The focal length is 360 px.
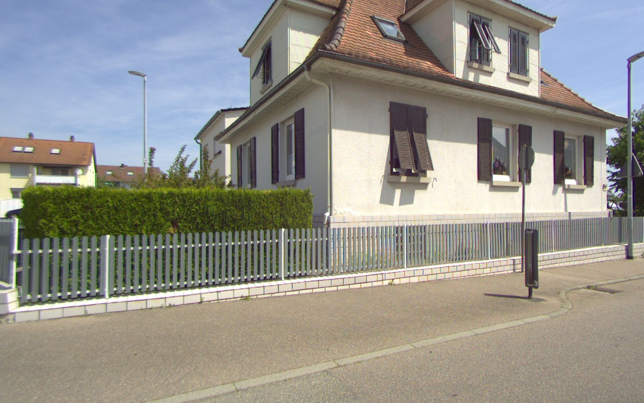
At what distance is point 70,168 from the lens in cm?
4885

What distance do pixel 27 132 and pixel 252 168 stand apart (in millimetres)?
54022

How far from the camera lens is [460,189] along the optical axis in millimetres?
9593

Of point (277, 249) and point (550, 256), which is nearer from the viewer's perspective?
point (277, 249)

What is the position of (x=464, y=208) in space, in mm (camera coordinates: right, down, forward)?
(3867, 186, 9658)

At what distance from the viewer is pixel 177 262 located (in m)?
5.60

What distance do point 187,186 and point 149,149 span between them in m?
2.17

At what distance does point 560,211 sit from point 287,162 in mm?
9023

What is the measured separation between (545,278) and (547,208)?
4580 millimetres

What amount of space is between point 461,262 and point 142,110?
12668mm

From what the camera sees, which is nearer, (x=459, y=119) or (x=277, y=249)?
(x=277, y=249)

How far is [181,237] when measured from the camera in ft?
19.5

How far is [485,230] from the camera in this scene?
862cm

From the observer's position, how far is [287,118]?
10177mm

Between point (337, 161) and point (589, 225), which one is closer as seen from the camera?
point (337, 161)

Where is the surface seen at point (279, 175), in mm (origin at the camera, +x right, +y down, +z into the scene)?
(-1218, -724, 10509)

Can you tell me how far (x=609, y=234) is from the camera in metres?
11.3

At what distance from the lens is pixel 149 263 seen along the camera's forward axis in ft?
18.8

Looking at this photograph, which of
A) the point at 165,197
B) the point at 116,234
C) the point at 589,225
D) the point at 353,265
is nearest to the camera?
the point at 116,234

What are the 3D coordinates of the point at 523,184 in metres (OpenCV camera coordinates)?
(6.15, -0.49, 10.88)

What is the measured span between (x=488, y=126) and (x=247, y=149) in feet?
25.2

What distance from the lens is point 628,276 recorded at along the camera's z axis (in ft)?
27.0

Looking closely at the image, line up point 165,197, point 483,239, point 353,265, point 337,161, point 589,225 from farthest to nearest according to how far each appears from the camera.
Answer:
point 589,225 > point 483,239 > point 337,161 > point 353,265 > point 165,197
